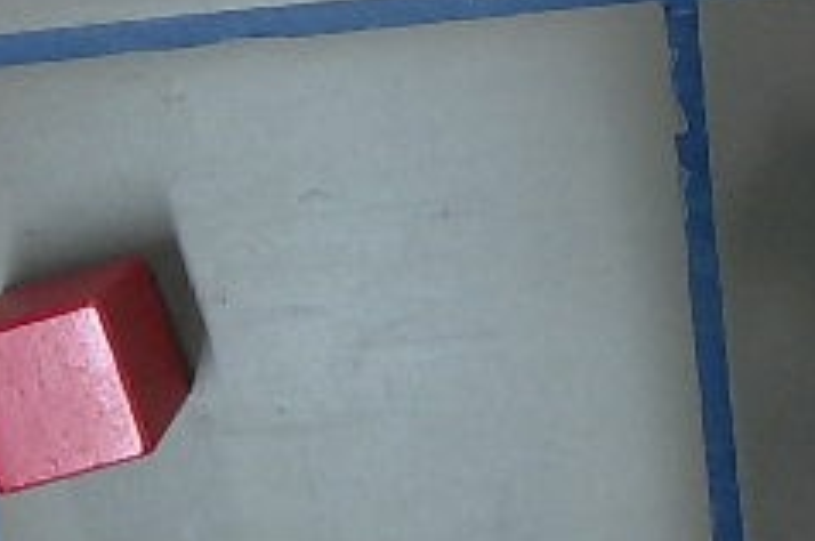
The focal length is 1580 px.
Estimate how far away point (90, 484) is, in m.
0.514
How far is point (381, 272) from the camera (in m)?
0.499
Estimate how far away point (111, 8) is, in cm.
48.8
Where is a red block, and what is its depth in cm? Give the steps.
Pixel: (73, 371)
Edge pixels: (41, 280), (101, 462)
Size in the image = sqrt((101 - 41)**2 + (462 - 280)**2) = 192 px
True size ~ 5.9 cm
Depth = focal length * true size / size in the image = 1580 * 5.9 / 192 = 48.6 cm
